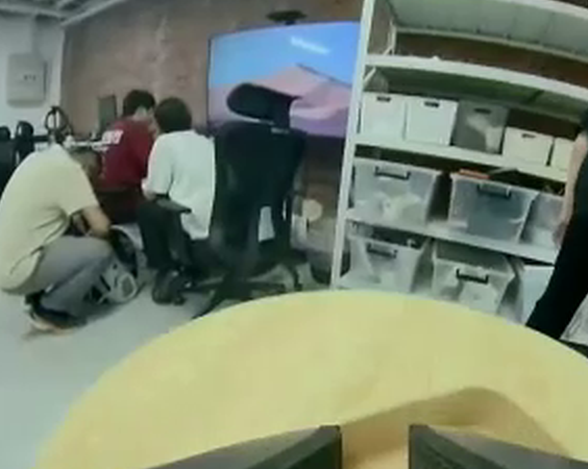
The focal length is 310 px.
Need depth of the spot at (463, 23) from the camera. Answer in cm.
Close to 160.1 cm.
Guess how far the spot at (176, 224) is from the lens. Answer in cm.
Approximately 155.5 cm.
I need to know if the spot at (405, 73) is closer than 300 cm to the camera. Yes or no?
yes
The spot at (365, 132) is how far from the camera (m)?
Depth: 1.637 m.
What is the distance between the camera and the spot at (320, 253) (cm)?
I'd estimate 219.7 cm.
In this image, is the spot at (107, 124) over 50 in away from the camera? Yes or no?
yes
